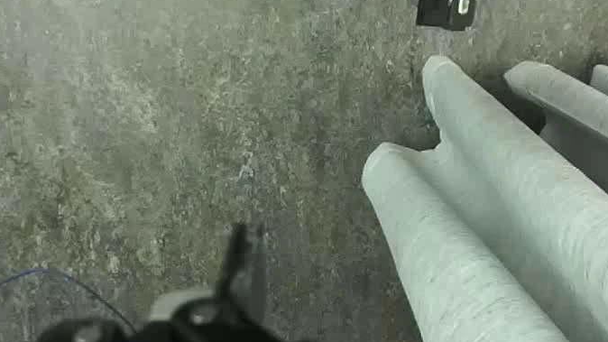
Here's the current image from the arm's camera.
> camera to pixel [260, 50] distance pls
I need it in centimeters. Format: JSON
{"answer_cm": 171.4}
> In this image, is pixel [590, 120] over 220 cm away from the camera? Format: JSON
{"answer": false}
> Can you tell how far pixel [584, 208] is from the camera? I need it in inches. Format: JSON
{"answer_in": 24.4}
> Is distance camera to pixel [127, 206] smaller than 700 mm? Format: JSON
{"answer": false}
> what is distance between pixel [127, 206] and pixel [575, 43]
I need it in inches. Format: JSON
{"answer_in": 49.4}
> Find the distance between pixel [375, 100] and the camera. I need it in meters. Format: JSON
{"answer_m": 1.723}
